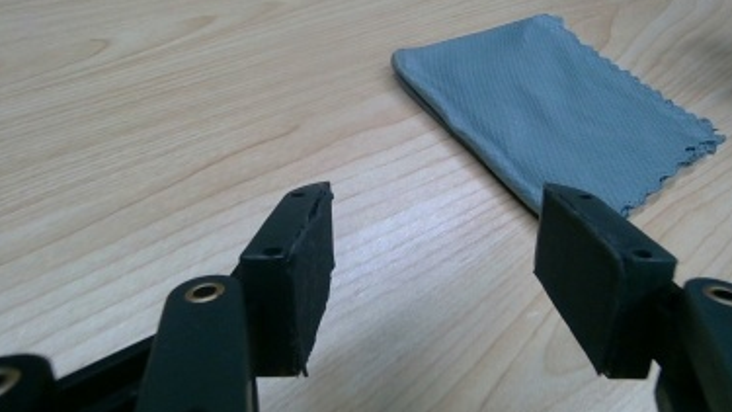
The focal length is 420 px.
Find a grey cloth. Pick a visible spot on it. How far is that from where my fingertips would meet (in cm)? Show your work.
Where the fingertips would meet: at (432, 216), depth ≈ 11.2 cm
Grey cloth: at (559, 118), depth ≈ 20.3 cm
Ahead = object depth - fingertip depth = 20.3 - 11.2 = 9.1 cm
Right of the fingertips ≈ 7.0 cm
Down from the fingertips ≈ -4.2 cm
Total distance = √(ahead² + right² + down²) = √(9.1² + 7.0² + (-4.2)²) = 12.2 cm
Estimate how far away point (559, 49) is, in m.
0.244
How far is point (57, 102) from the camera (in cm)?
16.9
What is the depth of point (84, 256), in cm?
13.0
